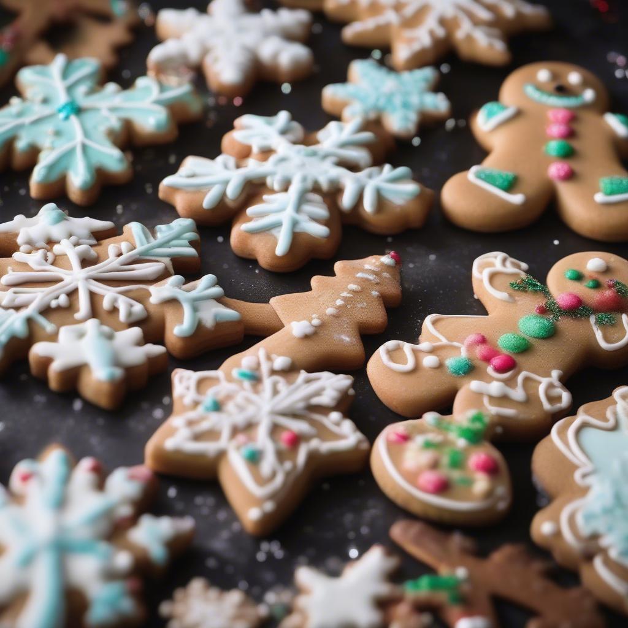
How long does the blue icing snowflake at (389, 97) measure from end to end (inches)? 1.7 inches
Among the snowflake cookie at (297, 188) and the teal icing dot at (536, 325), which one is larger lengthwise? The snowflake cookie
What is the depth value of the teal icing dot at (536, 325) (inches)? 14.8 inches
